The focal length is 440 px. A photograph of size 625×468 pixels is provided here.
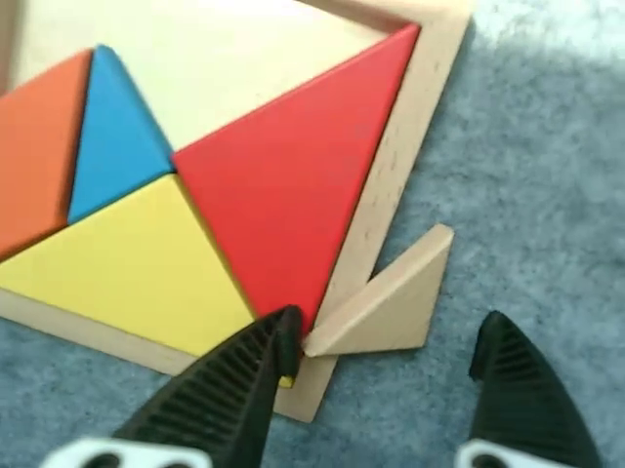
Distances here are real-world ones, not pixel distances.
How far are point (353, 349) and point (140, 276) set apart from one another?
6.2cm

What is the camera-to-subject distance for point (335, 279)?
0.12 metres

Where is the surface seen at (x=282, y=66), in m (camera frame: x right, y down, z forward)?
(-0.010, -0.042, 0.111)

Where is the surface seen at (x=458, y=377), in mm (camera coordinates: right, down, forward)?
(40, 42, 130)

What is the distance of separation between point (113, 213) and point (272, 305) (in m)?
0.05

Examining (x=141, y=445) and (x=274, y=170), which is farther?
(x=274, y=170)

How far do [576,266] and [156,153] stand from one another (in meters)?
0.12

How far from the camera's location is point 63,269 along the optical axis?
0.409 feet

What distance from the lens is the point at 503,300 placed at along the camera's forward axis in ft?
0.40

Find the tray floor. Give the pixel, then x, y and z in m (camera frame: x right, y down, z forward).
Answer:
(245, 58), at (-0.020, -0.044, 0.112)

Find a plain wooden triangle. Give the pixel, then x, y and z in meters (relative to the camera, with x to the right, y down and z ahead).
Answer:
(386, 303), at (0.016, 0.018, 0.116)

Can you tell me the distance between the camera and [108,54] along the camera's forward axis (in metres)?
0.11

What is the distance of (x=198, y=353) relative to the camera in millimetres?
129

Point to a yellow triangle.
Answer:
(138,264)

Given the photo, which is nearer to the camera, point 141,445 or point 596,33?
point 141,445

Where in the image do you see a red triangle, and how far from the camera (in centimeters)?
(294, 175), 11.3 centimeters

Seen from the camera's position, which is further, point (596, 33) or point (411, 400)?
point (411, 400)

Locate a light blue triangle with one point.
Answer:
[112, 136]

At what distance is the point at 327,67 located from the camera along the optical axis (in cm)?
11.0

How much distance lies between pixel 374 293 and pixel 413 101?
50mm

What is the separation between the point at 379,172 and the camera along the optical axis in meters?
0.11

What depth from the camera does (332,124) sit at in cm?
10.9
